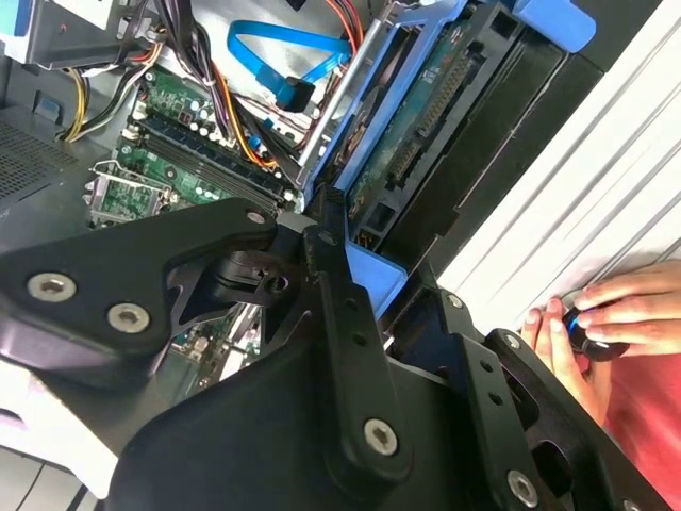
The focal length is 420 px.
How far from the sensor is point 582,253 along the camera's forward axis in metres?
0.43

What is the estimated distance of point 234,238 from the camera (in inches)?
4.01

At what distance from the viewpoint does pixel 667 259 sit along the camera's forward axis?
0.43 meters

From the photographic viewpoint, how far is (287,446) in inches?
2.55

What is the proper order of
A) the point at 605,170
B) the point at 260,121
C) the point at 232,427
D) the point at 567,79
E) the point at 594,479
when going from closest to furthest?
the point at 232,427
the point at 594,479
the point at 567,79
the point at 260,121
the point at 605,170

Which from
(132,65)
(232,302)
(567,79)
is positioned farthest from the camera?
(132,65)

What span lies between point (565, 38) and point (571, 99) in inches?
4.57

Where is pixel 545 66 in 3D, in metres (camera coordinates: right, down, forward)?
(0.054, -0.048, 0.108)

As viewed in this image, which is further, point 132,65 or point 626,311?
point 626,311

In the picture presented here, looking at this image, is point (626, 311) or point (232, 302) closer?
point (232, 302)

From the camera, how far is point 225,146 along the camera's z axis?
372 mm

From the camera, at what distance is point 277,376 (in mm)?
76

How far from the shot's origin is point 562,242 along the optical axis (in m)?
0.43

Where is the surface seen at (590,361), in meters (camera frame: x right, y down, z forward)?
(0.286, 0.124, 0.476)

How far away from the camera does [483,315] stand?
47.9 cm

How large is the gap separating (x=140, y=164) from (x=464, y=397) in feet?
1.26

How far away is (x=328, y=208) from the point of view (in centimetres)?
14.5

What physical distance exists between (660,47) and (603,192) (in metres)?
0.13

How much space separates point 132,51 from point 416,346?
1.014 feet

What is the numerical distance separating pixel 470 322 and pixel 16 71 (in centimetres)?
44.3

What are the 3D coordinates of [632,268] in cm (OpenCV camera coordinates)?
(31.0, 1.7, 44.1)

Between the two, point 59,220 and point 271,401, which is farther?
point 59,220

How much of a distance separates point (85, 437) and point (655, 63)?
0.46 metres
